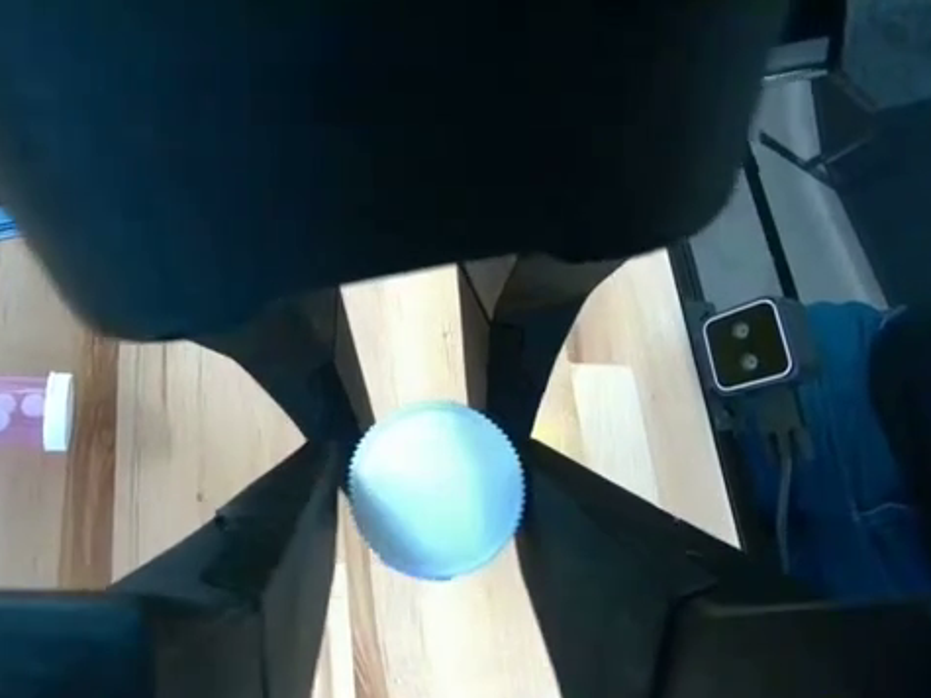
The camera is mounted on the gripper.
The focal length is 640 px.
Find the true width of the white cap at [436, 463].
(a) 0.077m
(b) 0.044m
(c) 0.025m
Answer: (c) 0.025m
